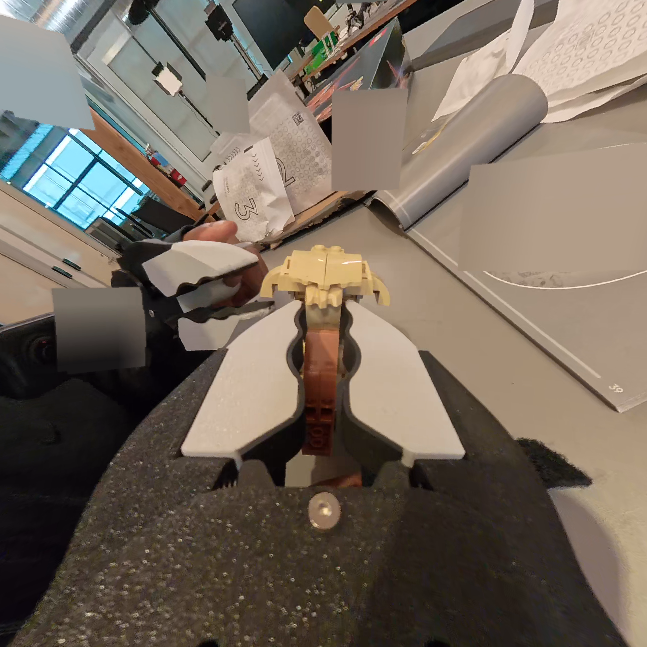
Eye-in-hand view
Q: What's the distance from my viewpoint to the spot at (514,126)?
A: 202 mm.
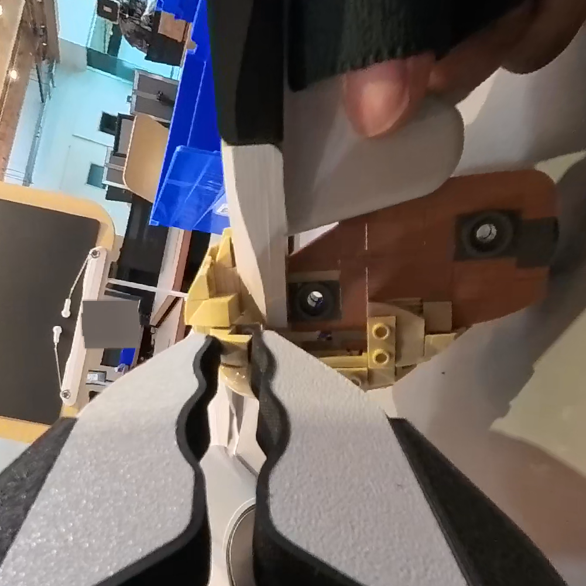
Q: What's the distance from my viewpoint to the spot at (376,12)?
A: 112 mm.
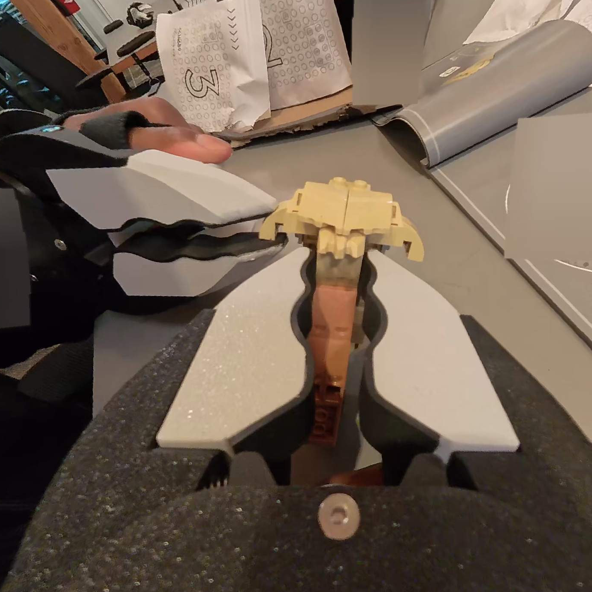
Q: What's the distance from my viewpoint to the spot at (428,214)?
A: 218 mm.
